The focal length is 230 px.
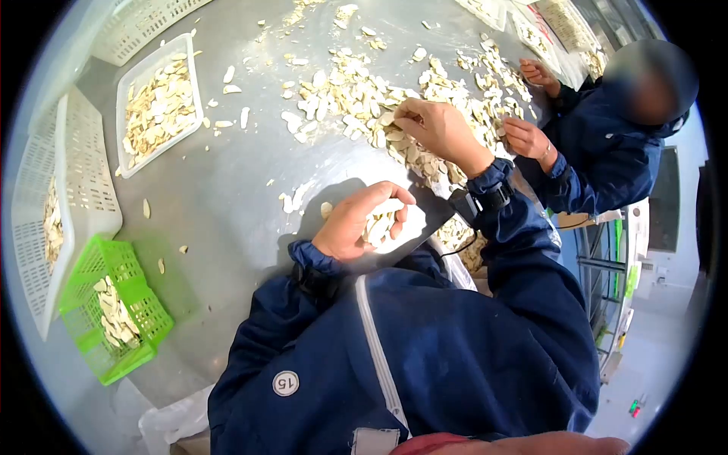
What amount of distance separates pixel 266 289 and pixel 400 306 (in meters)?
0.186

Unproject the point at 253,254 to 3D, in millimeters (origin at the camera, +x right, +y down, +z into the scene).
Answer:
(-166, 56, 341)

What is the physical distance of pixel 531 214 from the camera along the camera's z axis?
0.864ft

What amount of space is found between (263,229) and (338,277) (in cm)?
14.1

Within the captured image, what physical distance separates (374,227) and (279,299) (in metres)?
0.158

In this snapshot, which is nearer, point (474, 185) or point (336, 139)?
point (474, 185)

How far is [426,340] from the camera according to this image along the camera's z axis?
6.85 inches

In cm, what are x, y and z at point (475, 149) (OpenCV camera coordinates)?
(16.4, -9.7, 28.5)

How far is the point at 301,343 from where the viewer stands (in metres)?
0.228

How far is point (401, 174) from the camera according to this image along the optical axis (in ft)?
1.278

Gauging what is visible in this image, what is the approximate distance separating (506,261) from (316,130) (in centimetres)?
36.2

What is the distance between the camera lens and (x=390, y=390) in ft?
0.510

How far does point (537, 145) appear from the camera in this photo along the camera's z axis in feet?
1.214

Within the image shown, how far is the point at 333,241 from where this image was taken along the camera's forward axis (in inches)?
11.85

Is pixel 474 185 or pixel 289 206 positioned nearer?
pixel 474 185

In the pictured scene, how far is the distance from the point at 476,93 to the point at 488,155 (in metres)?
0.251

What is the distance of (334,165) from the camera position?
365mm

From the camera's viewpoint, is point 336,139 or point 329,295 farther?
point 336,139

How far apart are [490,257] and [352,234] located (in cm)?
22.6

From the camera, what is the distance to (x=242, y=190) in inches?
13.16

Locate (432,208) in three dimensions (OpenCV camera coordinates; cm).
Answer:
(13.4, -2.1, 40.6)
